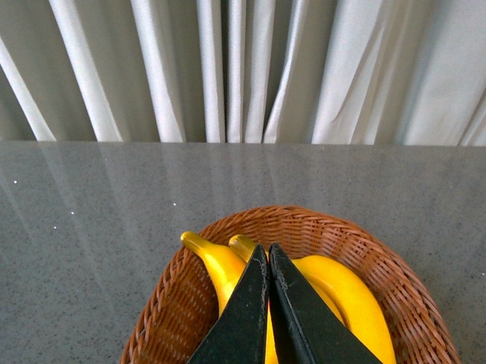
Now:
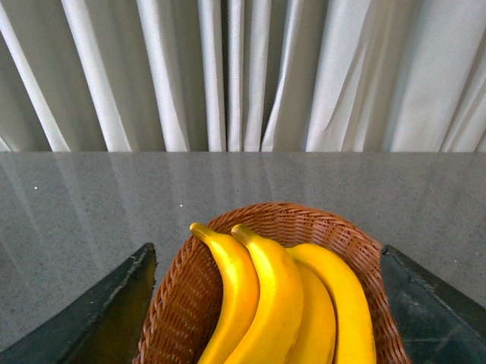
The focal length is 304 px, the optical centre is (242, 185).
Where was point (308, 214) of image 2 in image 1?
[318, 221]
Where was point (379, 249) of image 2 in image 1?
[401, 266]
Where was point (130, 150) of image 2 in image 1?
[120, 140]
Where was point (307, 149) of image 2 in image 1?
[314, 141]
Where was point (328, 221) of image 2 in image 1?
[341, 229]
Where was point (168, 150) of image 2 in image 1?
[162, 140]
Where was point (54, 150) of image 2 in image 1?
[38, 139]
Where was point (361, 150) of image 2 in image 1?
[372, 142]
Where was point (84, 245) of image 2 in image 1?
[64, 250]
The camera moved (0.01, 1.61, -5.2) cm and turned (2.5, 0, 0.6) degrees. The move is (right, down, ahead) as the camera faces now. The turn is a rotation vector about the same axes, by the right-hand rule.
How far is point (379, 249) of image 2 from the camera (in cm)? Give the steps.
In image 1: (401, 266)
Lens distortion: small
With the camera's turn undone = (401, 266) rotated by (-2.5, 0, -0.6) degrees = (404, 279)
Disparity in y = 279 - 249 = 30 px
Pixels from centre = 279 - 185 = 94 px
Depth = (focal length * move down - pixels from centre * move ahead) / disparity = (304 * 1.61 - 94 * (-5.2)) / 30 = (489.44 - (-488.8)) / 30 = 978.24 / 30 = 32.6 cm
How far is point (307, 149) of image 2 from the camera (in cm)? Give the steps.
In image 1: (314, 141)
Lens distortion: small
With the camera's turn undone = (314, 141) rotated by (-2.5, 0, -0.6) degrees = (313, 154)
Disparity in x = 313 - 307 = 6 px, too small to triangulate
Estimated depth ~ 66.9 cm
